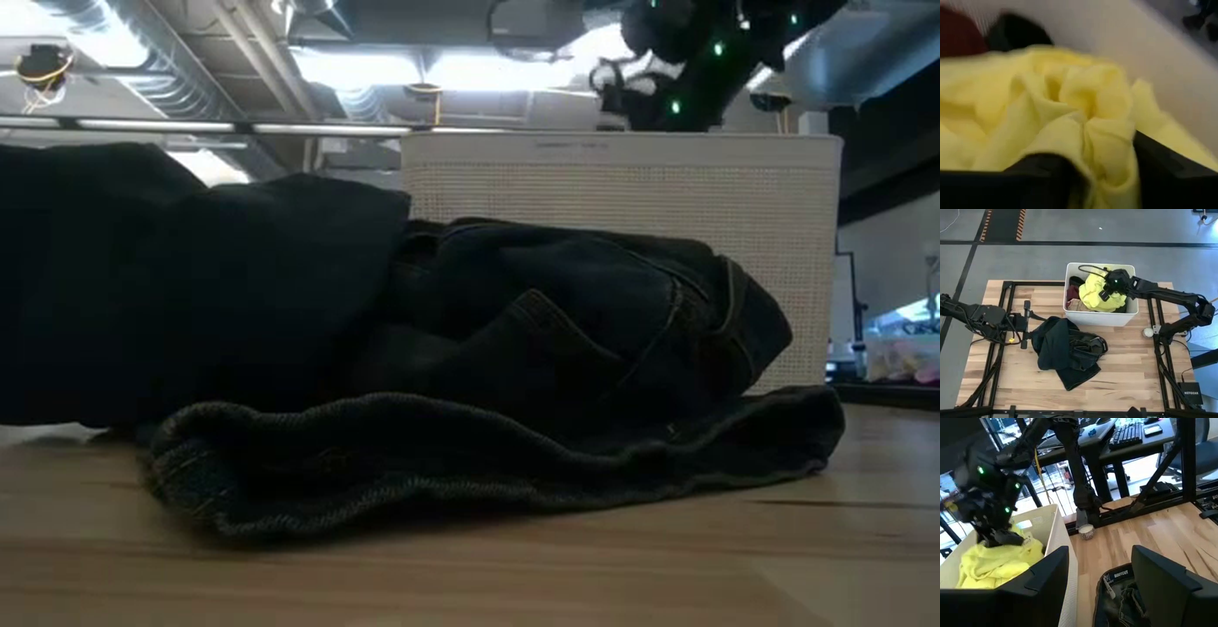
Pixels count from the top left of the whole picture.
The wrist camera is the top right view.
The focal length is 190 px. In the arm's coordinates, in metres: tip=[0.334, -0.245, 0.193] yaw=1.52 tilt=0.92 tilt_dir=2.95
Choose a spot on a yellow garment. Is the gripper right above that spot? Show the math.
Yellow garment: at (1102, 144)
Where the gripper would land: (1098, 137)
Gap right in the image ≈ -0.008 m (measured parallel to the ground, though from here the point appears right of the landing spot)
Gap up in the image ≈ -0.015 m
Image right, in the arm's axes = (cos(yaw), sin(yaw)) = (cos(1.52), sin(1.52)) = (0.051, 0.999)
Image up, in the arm's axes = (-sin(yaw), cos(yaw)) = (-0.999, 0.051)
Move = gap right × image right + gap up × image up = -0.008 × (0.051, 0.999) + (-0.015) × (-0.999, 0.051) = (0.015, -0.009) m
New position = tip + move = (0.334, -0.245) + (0.015, -0.009) = (0.349, -0.254) m
Distance to move = √(0.015² + (-0.009)²) = 0.017 m
Lined up (within 0.02 m)? 0.017 < 0.02, so yes
